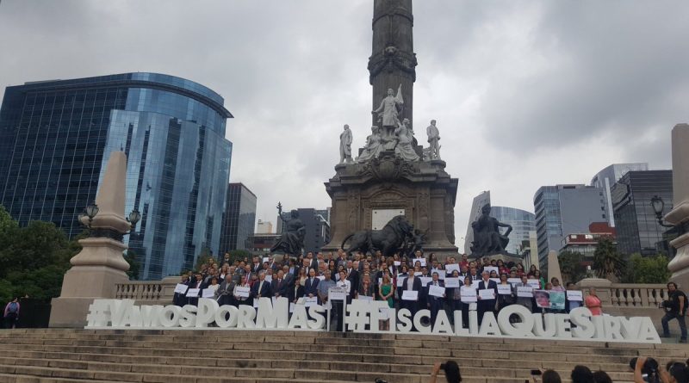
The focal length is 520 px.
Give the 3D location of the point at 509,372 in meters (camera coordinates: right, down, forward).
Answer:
(3.07, 3.37, 9.65)

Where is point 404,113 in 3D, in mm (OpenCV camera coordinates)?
(3429, -4490, 29703)

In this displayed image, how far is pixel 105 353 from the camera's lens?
38.1 ft

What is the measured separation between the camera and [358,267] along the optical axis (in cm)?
1465

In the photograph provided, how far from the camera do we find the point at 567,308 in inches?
542

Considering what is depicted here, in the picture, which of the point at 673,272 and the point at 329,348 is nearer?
the point at 329,348

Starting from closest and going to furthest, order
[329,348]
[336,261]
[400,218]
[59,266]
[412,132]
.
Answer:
[329,348]
[336,261]
[400,218]
[412,132]
[59,266]

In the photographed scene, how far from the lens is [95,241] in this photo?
61.4 feet

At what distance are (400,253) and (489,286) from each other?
24.0 ft

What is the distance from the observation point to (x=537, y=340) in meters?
11.5

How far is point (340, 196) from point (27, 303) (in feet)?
46.4

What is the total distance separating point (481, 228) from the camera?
22.7 meters

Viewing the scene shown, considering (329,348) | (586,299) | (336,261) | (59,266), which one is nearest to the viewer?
(329,348)

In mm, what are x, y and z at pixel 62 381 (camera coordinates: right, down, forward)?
(-5321, 3591, 9781)

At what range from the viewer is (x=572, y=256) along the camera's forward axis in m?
66.7

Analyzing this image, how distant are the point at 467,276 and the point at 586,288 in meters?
4.56

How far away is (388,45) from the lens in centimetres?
3075

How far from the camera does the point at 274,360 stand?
10.2 m

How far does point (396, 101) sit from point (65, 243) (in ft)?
107

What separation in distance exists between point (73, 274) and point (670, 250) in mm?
67686

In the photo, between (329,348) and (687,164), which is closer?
(329,348)

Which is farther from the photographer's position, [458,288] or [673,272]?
[673,272]

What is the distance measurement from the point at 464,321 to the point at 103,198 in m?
13.9
